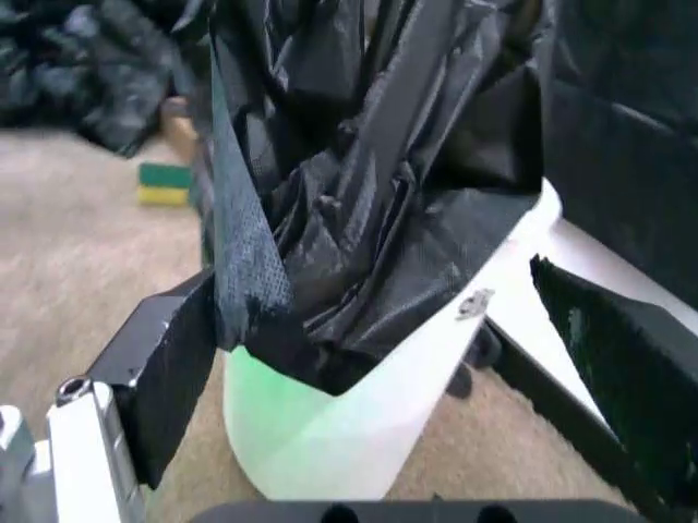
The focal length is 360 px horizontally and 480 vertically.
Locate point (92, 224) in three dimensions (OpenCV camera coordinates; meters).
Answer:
(-0.366, -0.043, 0.507)

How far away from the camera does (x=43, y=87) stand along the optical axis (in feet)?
2.08

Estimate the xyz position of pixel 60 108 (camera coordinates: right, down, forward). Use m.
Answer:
(-0.521, -0.214, 0.641)

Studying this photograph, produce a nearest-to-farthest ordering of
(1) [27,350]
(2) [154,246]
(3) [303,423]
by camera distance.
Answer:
(3) [303,423]
(1) [27,350]
(2) [154,246]

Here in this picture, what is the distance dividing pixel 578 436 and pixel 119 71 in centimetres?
94.2

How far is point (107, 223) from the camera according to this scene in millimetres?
519

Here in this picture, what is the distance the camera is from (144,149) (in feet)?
2.22

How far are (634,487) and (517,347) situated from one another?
7.40 inches

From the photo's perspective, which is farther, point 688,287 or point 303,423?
point 688,287

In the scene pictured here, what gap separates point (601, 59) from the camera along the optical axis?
0.41 meters

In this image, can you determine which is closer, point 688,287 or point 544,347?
point 688,287

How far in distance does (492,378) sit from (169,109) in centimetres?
72.9

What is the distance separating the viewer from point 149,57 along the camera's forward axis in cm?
74.9

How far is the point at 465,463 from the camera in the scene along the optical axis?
437 millimetres

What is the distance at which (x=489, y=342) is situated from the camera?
1.860 ft

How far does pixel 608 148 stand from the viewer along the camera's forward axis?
41.4 cm

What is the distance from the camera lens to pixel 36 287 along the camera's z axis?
1.356ft

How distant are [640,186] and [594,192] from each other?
0.145 feet

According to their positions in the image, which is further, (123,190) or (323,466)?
(123,190)

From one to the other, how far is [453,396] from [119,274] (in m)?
0.47

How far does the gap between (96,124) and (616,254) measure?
33.52 inches

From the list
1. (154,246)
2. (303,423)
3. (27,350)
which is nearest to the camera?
(303,423)

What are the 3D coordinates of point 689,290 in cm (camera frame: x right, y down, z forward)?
(36.8, 2.1, 37.5)
